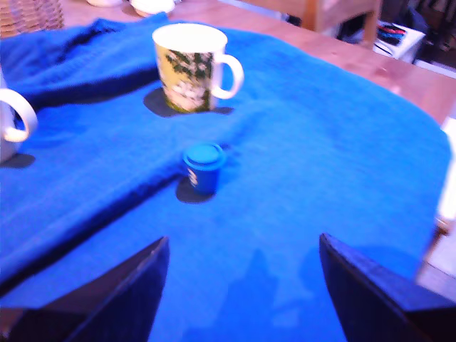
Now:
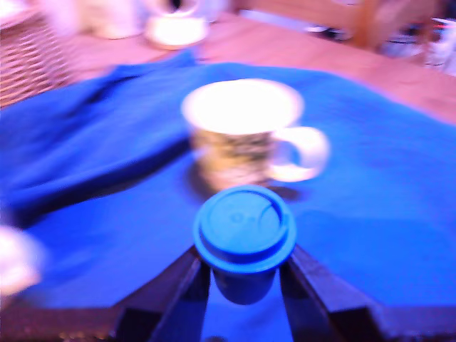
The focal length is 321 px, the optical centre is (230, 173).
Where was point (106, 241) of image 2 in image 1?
[88, 127]
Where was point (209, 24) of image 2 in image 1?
[182, 2]
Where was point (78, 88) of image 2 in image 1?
[70, 31]
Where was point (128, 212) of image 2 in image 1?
[105, 113]
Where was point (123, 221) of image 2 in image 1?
[101, 118]
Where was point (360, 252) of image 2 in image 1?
[269, 143]
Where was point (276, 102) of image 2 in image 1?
[217, 37]
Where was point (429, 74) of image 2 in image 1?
[356, 49]
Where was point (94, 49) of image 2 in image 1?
[82, 12]
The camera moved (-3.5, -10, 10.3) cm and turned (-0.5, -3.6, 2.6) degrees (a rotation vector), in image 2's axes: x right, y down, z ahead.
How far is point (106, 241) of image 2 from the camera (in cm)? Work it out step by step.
Same point in image 1: (88, 127)
Lens distortion: small
With the camera's turn undone = (88, 127) rotated by (0.5, 3.6, -2.6) degrees = (109, 131)
Shift in y = 131 - 241 = -110 px
Pixels from centre = 131 - 173 = -42 px
Depth = (focal length * move down - pixels from centre * move ahead) / shift = (321 * (-10) - (-42) * 10.3) / (-110) = (-3210 - (-432.6)) / (-110) = -2777.4 / (-110) = 25.2 cm
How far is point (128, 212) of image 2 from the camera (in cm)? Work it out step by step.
Same point in image 1: (105, 113)
Lens distortion: small
With the camera's turn undone = (105, 113) rotated by (0.5, 3.6, -2.6) degrees = (125, 117)
Shift in y = 117 - 212 = -95 px
Pixels from centre = 117 - 173 = -56 px
Depth = (focal length * move down - pixels from centre * move ahead) / shift = (321 * (-10) - (-56) * 10.3) / (-95) = (-3210 - (-576.8)) / (-95) = -2633.2 / (-95) = 27.7 cm
